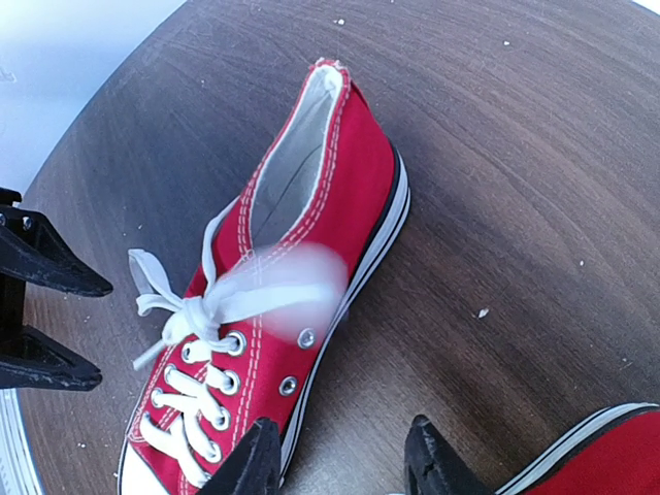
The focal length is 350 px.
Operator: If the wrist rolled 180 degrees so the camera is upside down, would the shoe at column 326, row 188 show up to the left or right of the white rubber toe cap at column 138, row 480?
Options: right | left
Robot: left
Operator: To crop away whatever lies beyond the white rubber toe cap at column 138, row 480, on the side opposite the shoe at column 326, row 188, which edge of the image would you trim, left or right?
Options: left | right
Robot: left
